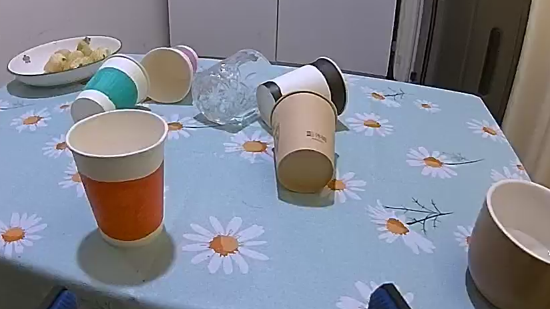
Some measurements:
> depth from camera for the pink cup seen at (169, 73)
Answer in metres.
0.525 m.
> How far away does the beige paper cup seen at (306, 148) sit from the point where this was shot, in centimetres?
The camera is 34.6 cm from the beige paper cup seen at (306, 148).
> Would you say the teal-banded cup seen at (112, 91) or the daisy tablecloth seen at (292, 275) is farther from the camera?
The more distant is the teal-banded cup.
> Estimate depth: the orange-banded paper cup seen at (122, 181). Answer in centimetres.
The depth is 27.6 cm.
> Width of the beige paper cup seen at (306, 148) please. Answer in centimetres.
5.5 cm wide.
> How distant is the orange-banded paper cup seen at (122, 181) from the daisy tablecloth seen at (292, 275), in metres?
Looks like 0.140 m.
